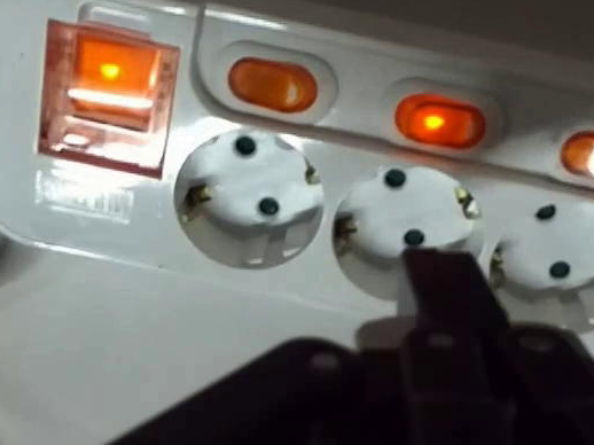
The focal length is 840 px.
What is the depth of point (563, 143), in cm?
20.5
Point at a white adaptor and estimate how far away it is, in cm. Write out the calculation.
Position in the image: (248, 189)
Edge pixels: (176, 197), (322, 197)
Apparent size = 322 - 176 = 146 px
Actual size ≈ 3.9 cm
Depth = focal length · actual size / apparent size = 840 · 3.9 / 146 = 22.4 cm
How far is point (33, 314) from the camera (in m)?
0.283
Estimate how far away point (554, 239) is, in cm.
22.8
